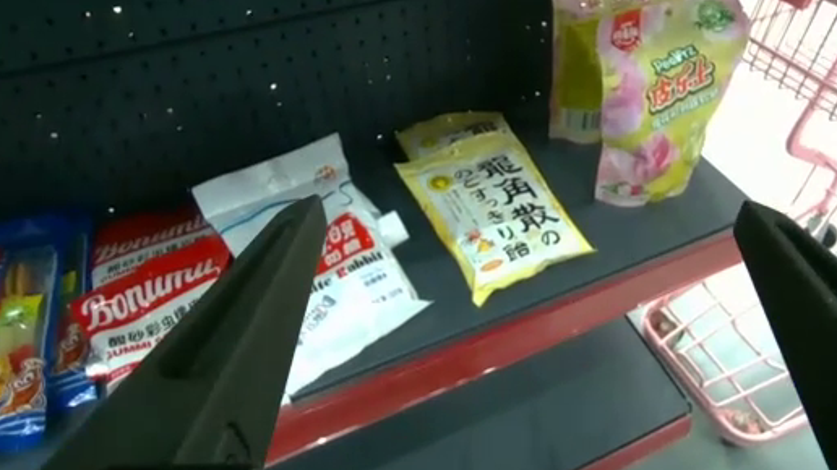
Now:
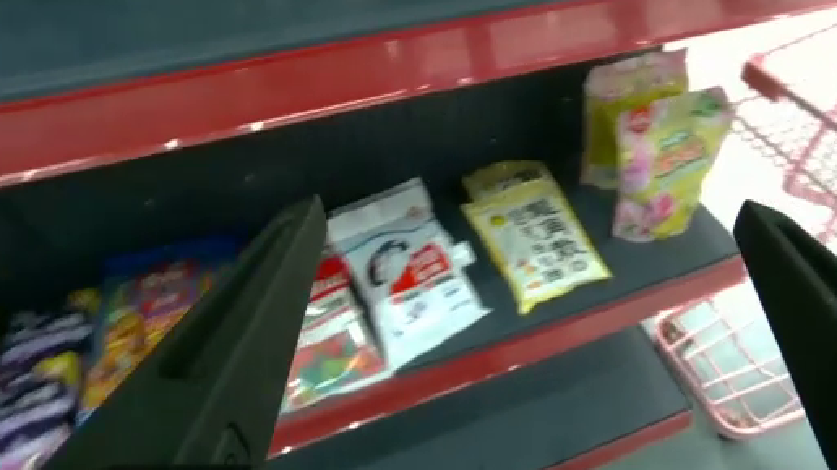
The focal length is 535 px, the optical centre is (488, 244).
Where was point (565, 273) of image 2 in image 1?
[532, 247]
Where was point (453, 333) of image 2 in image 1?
[377, 336]
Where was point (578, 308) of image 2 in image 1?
[551, 295]
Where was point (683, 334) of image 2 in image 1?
[676, 324]
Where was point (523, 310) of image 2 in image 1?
[476, 299]
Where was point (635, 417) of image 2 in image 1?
[625, 426]
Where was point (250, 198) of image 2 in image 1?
[92, 161]
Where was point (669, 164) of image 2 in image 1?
[666, 95]
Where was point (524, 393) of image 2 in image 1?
[491, 403]
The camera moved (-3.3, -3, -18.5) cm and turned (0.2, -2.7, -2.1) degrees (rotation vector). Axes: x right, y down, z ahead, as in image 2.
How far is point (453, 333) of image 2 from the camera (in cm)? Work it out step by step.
Same point in image 1: (377, 336)
Lens distortion: small
With the camera's turn undone = (377, 336) rotated by (-0.2, 2.7, 2.1) degrees = (400, 333)
Disparity in x = 400 - 453 = -53 px
Pixels from centre = 400 - 488 = -88 px
Depth = (focal length × move right - pixels from centre × move ahead) / disparity = (535 × (-3.3) - (-88) × (-18.5)) / (-53) = (-1765.5 - 1628) / (-53) = -3393.5 / (-53) = 64.0 cm
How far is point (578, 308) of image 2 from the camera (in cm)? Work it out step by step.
Same point in image 1: (551, 295)
Lens distortion: small
With the camera's turn undone = (551, 295) rotated by (-0.2, 2.7, 2.1) degrees = (575, 300)
Disparity in y = 300 - 308 = -8 px, too small to triangulate
Depth by eye ≈ 68.2 cm
